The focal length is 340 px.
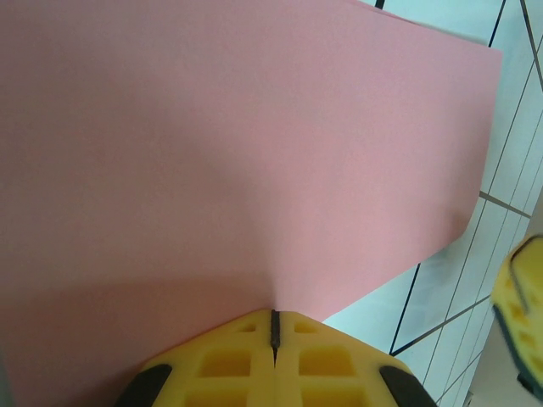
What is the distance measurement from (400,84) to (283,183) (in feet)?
0.193

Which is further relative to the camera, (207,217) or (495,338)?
(495,338)

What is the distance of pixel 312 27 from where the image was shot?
0.250 ft

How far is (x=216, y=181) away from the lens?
7.0cm

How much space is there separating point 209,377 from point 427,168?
126 mm

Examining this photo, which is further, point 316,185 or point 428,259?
point 428,259

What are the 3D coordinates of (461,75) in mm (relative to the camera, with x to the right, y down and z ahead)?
(83, -57, 145)

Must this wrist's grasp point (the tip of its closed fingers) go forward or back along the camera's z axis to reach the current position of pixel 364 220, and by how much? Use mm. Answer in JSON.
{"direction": "forward", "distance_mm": 24}

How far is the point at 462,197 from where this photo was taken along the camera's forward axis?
0.196 meters

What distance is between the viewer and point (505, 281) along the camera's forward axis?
12.8cm

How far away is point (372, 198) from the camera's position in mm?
118

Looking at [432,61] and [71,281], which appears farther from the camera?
[432,61]

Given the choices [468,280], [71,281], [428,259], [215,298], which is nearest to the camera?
[71,281]

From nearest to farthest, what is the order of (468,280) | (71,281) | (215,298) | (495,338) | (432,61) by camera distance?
(71,281), (215,298), (432,61), (468,280), (495,338)

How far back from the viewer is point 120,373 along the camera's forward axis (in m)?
0.065

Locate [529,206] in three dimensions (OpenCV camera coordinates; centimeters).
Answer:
(31.9, 0.1, 40.9)

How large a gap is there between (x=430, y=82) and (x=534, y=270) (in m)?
0.075

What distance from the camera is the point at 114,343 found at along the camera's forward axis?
62 millimetres

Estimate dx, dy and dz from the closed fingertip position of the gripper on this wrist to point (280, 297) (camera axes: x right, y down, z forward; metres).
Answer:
(0.002, -0.008, 0.002)

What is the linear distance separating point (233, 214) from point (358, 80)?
0.175 feet

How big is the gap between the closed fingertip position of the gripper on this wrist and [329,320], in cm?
3.5

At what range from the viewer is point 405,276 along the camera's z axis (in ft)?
0.538

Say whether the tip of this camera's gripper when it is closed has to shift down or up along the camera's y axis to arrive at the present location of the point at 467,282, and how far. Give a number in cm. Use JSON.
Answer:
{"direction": "down", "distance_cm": 2.9}

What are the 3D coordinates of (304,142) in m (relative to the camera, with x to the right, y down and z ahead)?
(0.009, -0.016, 0.085)

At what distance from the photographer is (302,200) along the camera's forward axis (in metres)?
0.091

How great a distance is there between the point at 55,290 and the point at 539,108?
14.50 inches

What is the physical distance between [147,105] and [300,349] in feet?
0.184
